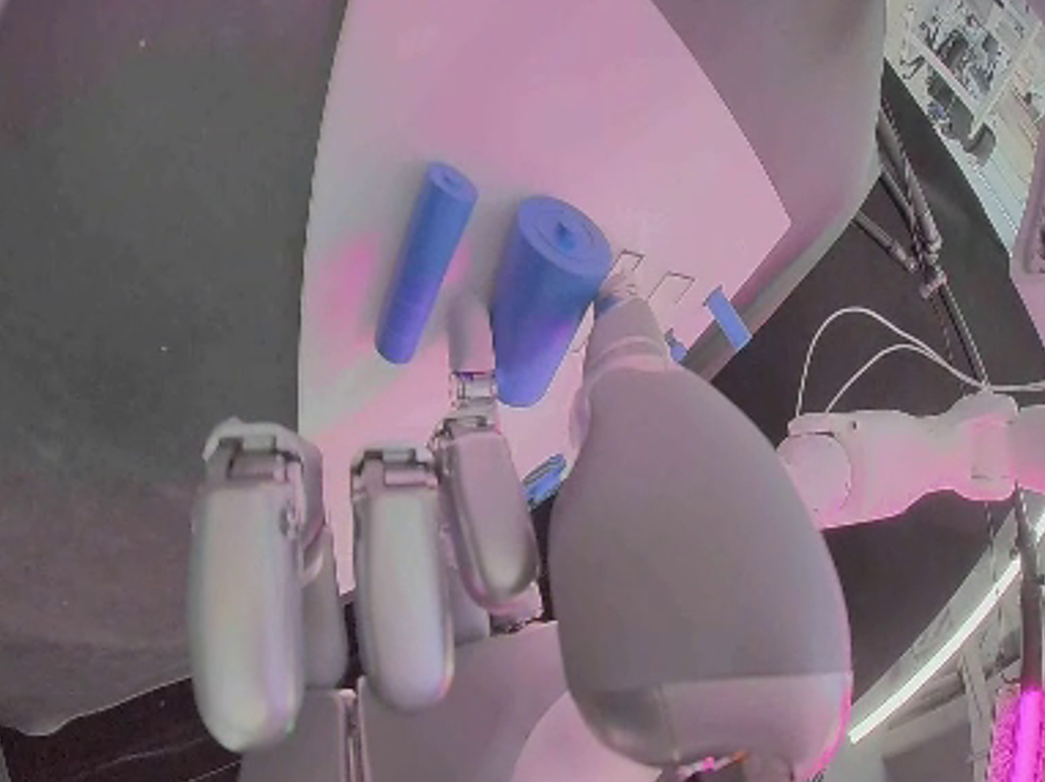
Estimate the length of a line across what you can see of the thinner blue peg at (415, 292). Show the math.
True span ≈ 4.9 cm
Edges: (392, 362), (456, 170)
Apparent span = √((456 - 392)² + (362 - 170)²) = 202 px
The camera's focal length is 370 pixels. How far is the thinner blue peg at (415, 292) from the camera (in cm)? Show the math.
Depth = focal length · true span / apparent span = 370 · 4.9 / 202 = 9.0 cm
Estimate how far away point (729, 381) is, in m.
0.758
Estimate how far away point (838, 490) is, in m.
0.341
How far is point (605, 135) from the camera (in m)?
0.109
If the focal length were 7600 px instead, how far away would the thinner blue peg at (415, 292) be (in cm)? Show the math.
Depth = focal length · true span / apparent span = 7600 · 4.9 / 202 = 184.4 cm
